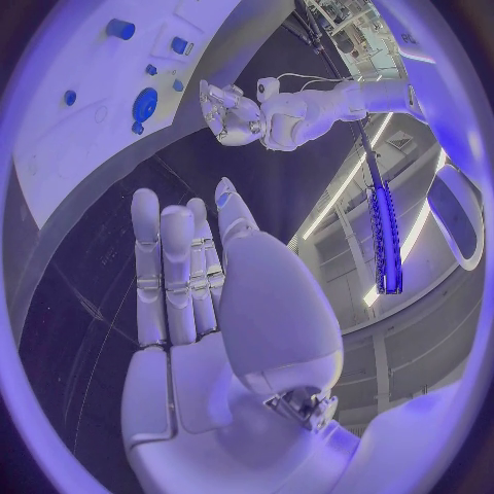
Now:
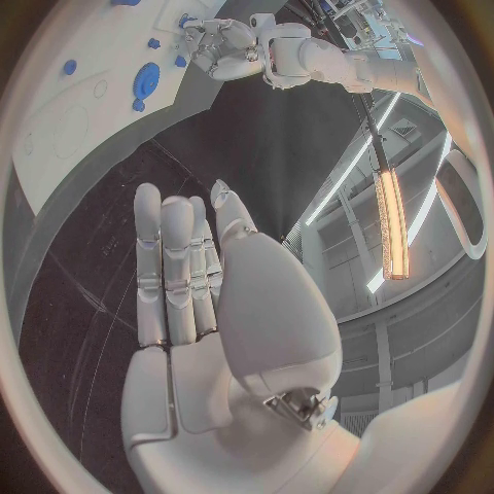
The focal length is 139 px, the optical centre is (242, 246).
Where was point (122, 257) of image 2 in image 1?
[121, 268]
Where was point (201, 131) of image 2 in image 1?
[199, 147]
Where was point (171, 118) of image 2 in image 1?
[169, 137]
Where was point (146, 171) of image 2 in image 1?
[145, 184]
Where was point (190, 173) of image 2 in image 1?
[189, 187]
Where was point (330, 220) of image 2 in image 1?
[327, 234]
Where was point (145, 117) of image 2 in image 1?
[144, 138]
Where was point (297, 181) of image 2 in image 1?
[294, 197]
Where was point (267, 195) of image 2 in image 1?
[263, 210]
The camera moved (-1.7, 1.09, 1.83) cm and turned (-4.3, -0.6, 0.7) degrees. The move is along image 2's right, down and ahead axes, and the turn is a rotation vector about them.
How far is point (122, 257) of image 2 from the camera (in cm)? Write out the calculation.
In image 1: (121, 268)
Lens distortion: too large to triangulate
Depth ≈ 59.1 cm
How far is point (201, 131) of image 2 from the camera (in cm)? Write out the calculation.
In image 1: (199, 147)
Lens distortion: too large to triangulate
Depth ≈ 86.2 cm
